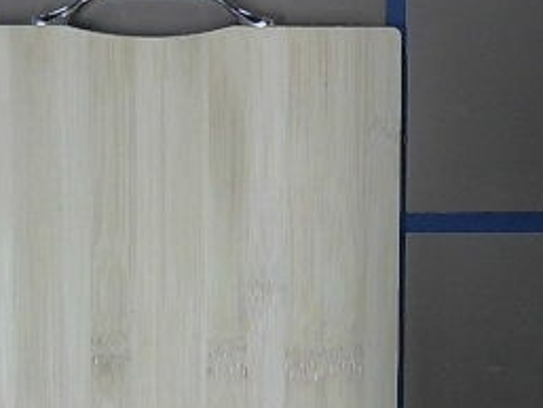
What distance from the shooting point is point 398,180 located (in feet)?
1.549

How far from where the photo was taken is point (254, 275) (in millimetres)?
482

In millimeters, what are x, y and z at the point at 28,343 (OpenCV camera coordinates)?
(-120, 69, 492)

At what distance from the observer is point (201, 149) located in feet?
1.569

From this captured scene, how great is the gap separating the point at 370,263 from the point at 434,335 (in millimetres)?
50

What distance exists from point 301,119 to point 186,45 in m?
0.065

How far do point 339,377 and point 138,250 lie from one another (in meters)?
0.117

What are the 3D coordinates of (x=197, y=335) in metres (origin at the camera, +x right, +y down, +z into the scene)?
(-0.036, 0.065, 0.486)

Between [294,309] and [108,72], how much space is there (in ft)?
0.480

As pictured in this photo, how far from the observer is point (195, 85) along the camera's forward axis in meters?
0.476

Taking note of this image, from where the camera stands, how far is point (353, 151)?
1.551ft

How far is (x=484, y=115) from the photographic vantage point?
0.475 metres

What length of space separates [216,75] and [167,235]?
0.268 feet

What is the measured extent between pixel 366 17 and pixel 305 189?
3.47 inches

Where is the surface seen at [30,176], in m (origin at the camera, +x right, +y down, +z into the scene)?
(-0.117, -0.013, 0.485)

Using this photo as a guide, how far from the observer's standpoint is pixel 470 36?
0.472 m

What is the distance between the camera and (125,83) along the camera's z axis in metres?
0.479

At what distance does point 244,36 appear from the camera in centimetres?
47.3
